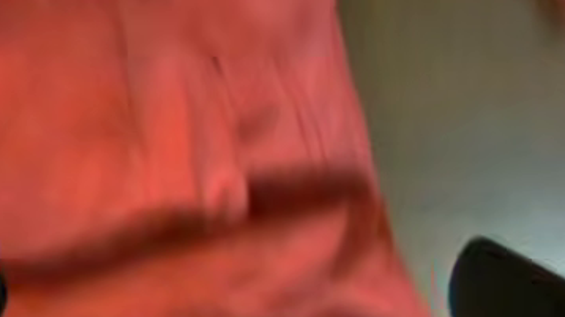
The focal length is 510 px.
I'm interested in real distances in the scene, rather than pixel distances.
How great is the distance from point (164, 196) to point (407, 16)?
0.16 metres

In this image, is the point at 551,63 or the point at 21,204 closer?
the point at 551,63

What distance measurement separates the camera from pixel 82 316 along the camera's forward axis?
1.011 ft

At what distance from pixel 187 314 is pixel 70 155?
11.7 cm

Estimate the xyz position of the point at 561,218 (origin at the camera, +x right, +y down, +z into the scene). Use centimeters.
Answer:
(13.8, 3.0, 27.3)

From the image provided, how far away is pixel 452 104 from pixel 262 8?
10.9 cm

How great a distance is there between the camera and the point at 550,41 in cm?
26.0

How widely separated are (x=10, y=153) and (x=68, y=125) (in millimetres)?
44

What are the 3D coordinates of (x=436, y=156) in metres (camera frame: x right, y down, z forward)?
(0.078, -0.001, 0.274)

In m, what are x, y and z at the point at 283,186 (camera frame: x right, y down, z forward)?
(0.000, 0.015, 0.284)

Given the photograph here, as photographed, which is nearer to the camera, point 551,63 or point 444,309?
point 551,63

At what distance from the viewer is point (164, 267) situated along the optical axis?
298 millimetres

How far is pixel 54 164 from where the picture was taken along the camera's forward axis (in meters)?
0.30

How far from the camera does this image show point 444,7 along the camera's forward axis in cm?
26.2

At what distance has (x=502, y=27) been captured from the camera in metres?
0.26

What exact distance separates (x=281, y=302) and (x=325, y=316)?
0.03m

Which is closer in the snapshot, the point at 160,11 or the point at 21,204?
the point at 160,11

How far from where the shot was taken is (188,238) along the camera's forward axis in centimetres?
29.4

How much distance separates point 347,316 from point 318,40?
15.2 cm

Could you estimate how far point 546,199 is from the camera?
0.27 meters

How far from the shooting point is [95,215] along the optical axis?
0.30 meters
